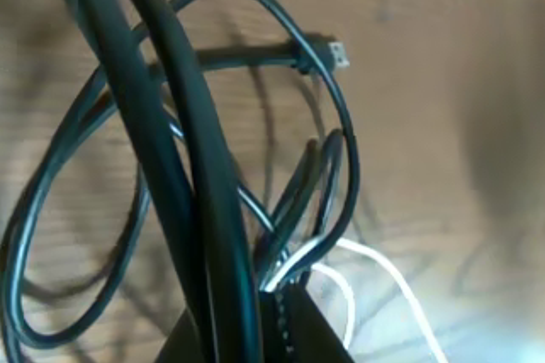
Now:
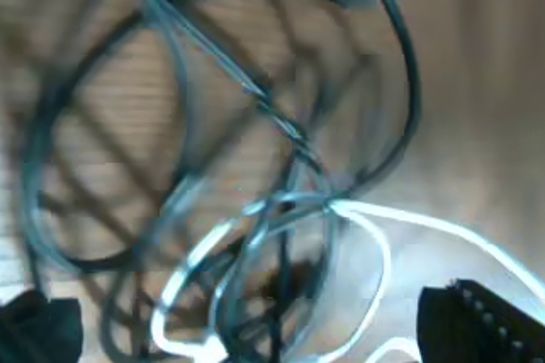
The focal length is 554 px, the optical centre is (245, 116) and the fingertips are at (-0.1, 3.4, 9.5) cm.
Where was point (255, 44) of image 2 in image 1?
[234, 117]
